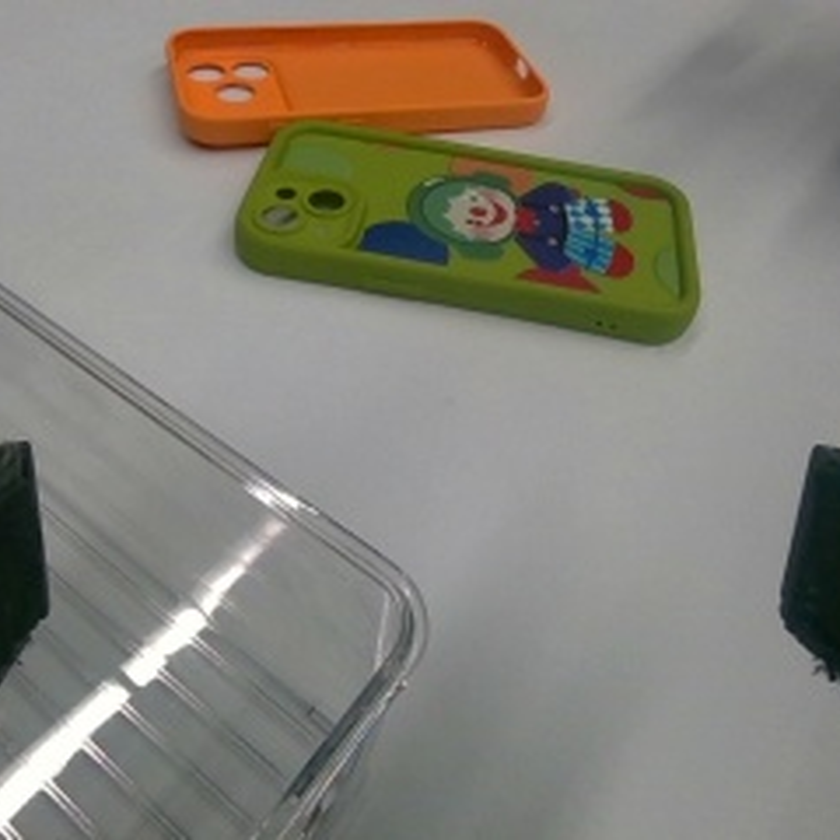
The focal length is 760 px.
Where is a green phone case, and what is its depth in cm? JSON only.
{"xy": [530, 236], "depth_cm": 25.3}
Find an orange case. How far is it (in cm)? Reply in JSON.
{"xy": [425, 75], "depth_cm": 33.4}
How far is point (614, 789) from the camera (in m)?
0.16
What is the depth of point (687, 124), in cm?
32.3
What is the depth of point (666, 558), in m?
0.19
